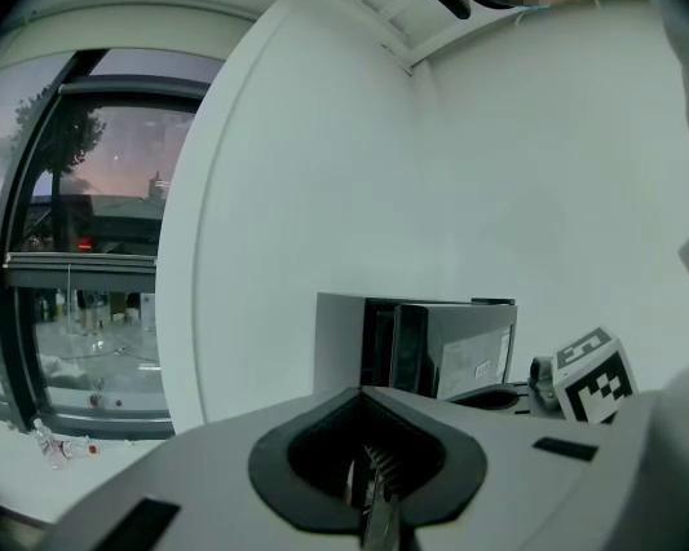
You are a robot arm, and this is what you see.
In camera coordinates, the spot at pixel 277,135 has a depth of 544 millimeters.
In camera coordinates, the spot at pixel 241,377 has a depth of 480 millimeters.
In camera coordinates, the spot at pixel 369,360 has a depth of 270 millimeters.
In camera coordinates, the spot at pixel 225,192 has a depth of 473 millimeters.
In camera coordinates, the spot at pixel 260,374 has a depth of 509 millimeters.
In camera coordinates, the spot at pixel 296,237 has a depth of 585 millimeters.
